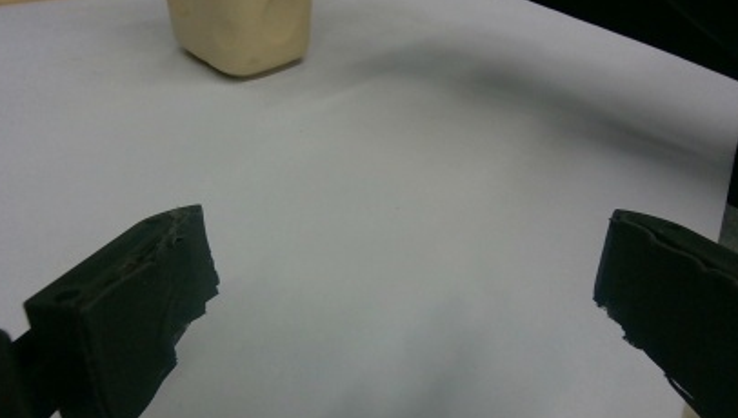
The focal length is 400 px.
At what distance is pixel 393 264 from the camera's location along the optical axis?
19.1 cm

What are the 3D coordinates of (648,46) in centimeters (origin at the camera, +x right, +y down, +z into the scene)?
(35.1, -20.4, 49.4)

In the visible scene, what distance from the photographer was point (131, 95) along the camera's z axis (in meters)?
0.252

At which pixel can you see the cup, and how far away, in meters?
[239,26], 0.253 meters

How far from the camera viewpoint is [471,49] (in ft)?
1.297

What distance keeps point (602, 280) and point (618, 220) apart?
0.045 ft

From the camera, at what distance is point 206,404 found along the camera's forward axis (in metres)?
0.135

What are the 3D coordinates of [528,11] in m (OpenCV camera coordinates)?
(0.209, -0.260, 0.517)

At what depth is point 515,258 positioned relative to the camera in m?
0.206

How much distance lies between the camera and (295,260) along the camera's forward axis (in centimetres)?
18.3

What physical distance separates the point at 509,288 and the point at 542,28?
41.1 centimetres

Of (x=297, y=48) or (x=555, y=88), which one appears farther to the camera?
(x=555, y=88)

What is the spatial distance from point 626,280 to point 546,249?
145mm

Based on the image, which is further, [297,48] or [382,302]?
[297,48]

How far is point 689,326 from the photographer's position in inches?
2.60

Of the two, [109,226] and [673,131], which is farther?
[673,131]

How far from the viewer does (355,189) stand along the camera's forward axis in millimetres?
223

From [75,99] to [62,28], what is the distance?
0.347ft
